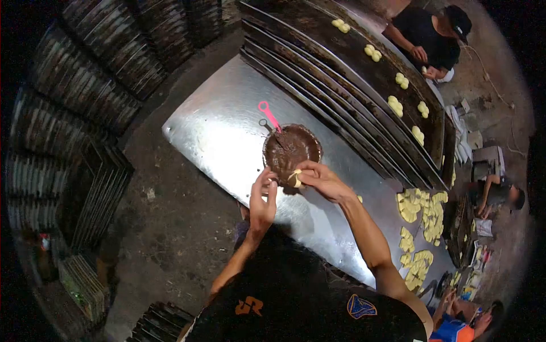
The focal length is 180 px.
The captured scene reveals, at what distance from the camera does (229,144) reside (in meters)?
0.55

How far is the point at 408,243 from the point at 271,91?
933 mm

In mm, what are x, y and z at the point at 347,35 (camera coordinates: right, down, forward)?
(278, -525, 460)

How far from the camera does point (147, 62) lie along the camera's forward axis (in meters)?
1.02

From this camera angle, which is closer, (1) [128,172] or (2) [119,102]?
(2) [119,102]

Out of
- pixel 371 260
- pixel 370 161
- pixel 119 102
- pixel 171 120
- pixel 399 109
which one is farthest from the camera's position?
pixel 119 102

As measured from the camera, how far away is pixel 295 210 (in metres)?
0.56

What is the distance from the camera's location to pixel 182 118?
537 millimetres

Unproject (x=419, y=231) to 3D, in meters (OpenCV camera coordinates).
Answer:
(0.773, 0.300, 0.651)

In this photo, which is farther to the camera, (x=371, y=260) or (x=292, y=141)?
(x=292, y=141)

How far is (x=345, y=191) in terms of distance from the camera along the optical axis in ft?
1.30

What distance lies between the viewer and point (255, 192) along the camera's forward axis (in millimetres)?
409

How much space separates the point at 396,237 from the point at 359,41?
83.9 centimetres

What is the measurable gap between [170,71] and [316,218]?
1.82 m

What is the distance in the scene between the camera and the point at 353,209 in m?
0.39

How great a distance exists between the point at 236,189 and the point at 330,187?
28.6 centimetres

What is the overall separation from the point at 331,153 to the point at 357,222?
0.30 m

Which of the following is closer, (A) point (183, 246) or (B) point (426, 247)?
(B) point (426, 247)

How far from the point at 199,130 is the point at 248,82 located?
25.5 cm

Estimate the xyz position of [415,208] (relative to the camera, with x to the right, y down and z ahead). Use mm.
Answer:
(705, 169, 654)

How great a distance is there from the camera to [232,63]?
1.910 ft

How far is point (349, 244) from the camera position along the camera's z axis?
579 mm

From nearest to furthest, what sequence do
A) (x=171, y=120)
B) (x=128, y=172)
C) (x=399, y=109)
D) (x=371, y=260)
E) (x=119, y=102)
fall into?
1. (x=371, y=260)
2. (x=399, y=109)
3. (x=171, y=120)
4. (x=119, y=102)
5. (x=128, y=172)
